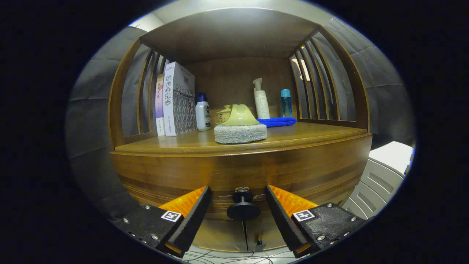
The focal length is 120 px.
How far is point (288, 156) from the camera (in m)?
0.138
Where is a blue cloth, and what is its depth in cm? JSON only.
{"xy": [282, 121], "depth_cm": 32.3}
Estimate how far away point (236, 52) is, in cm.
39.0
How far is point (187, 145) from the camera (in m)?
0.160
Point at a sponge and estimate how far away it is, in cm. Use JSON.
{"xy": [230, 134], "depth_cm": 15.1}
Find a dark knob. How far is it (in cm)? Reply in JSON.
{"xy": [243, 211], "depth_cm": 10.7}
